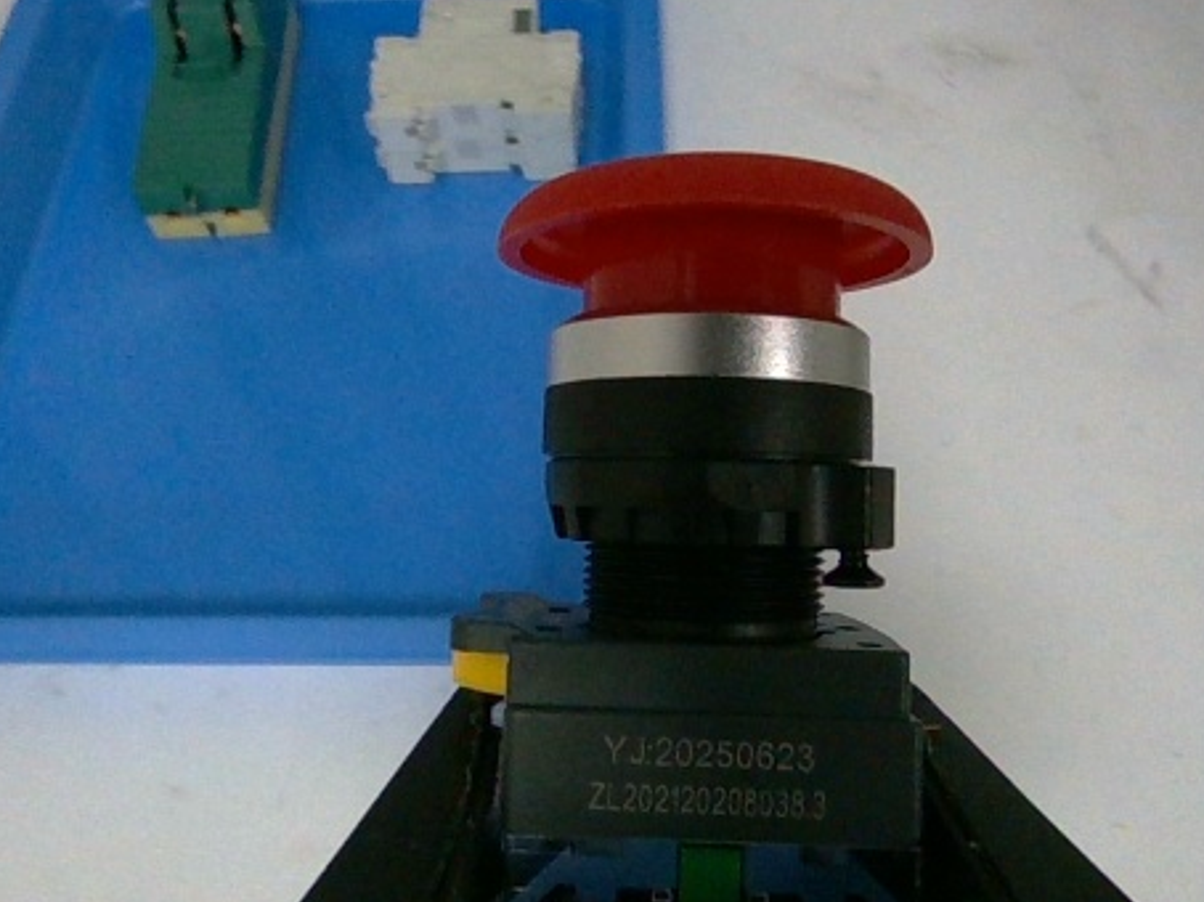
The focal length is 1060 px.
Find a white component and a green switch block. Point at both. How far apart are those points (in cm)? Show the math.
White component: at (478, 94), depth ~ 38.9 cm
Green switch block: at (224, 25), depth ~ 41.4 cm
Offset in the image plane ~ 10.9 cm
Depth offset = 41.4 - 38.9 = 2.5 cm
Total distance = sqrt(offset in the image plane**2 + depth offset**2) = sqrt(10.9**2 + 2.5**2) = 11.2 cm
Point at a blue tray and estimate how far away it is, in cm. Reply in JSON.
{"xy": [123, 449], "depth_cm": 36.7}
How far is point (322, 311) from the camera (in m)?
0.39
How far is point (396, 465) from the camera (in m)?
0.36
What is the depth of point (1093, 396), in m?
0.36
